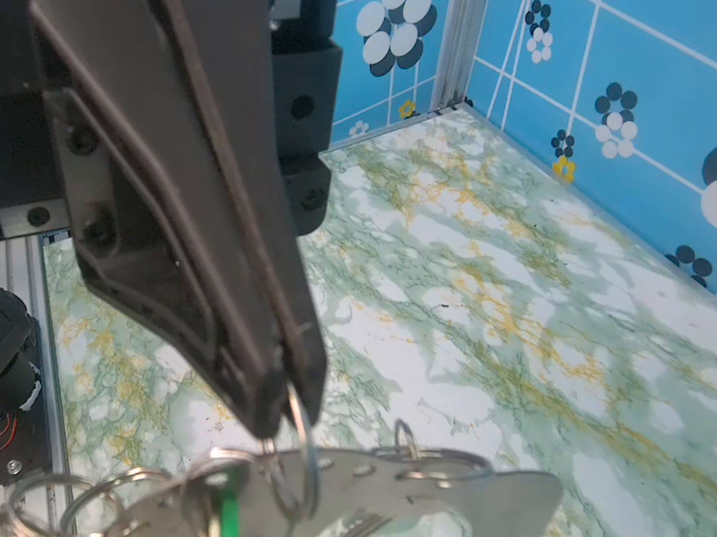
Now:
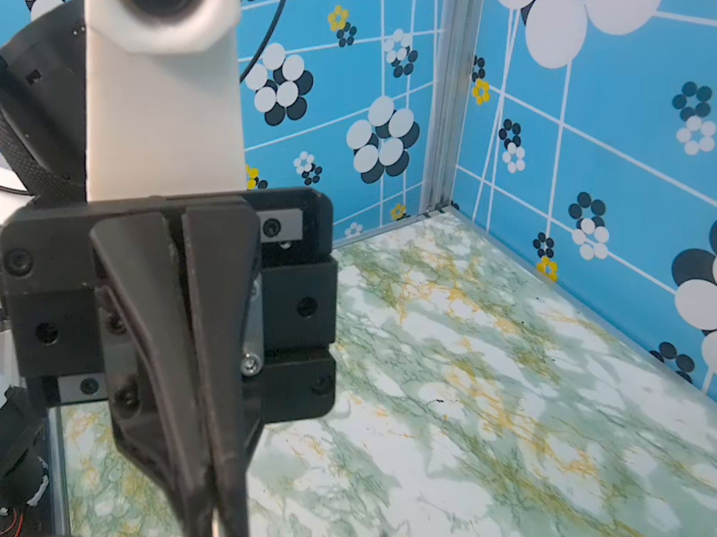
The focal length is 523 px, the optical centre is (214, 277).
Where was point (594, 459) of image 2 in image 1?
[601, 364]
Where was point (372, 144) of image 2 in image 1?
[383, 31]
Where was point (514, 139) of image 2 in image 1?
[541, 24]
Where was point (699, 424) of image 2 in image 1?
[712, 328]
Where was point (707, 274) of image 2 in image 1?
out of view
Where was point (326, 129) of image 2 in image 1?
hidden
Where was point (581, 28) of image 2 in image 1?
out of view
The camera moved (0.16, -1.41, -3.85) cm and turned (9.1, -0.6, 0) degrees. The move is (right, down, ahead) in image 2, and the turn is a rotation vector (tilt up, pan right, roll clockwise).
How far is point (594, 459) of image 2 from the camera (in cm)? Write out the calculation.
Match in image 1: (601, 364)
Lens distortion: small, but non-square pixels can throw off triangulation
Depth ≈ 55.1 cm
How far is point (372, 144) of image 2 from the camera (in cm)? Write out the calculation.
Match in image 1: (383, 31)
Lens distortion: small, but non-square pixels can throw off triangulation
Depth ≈ 89.9 cm
